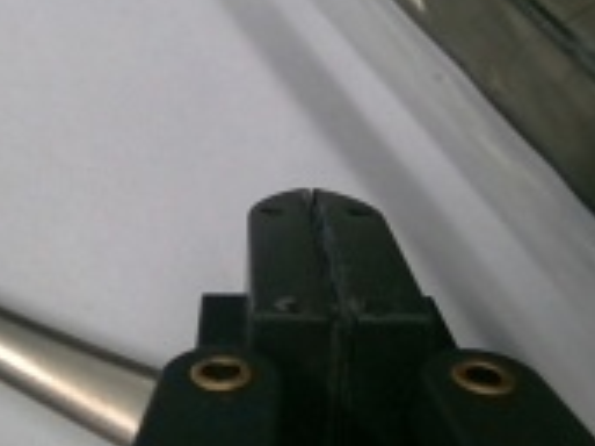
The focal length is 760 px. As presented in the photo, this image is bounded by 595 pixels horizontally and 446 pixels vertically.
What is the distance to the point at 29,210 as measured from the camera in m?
0.147

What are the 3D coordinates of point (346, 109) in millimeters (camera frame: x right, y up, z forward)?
(9, 23, 153)

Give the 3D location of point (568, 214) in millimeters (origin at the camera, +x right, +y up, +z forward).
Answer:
(48, 2, 141)

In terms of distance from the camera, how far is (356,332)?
2.92 inches

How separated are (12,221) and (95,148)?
2.2 centimetres

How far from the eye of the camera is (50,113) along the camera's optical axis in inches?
6.13

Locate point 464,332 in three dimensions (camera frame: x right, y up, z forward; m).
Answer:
(0.028, -0.019, 0.133)

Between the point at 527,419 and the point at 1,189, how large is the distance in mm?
117

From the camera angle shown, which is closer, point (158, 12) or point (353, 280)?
point (353, 280)

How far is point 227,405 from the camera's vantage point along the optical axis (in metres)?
0.065

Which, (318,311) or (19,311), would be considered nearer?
(318,311)

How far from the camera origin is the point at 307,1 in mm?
165

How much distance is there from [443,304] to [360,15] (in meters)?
0.065

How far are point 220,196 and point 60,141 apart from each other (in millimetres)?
37

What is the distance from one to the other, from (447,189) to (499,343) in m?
0.030

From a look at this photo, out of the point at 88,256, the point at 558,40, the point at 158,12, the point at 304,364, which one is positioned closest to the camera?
the point at 304,364

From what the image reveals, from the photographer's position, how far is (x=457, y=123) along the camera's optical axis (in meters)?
0.150

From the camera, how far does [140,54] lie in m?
0.161

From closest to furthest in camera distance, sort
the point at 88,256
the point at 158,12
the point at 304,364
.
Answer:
the point at 304,364 → the point at 88,256 → the point at 158,12

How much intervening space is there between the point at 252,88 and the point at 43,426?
77 mm

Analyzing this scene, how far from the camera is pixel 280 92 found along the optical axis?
155mm

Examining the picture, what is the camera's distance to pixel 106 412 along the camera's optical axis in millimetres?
126
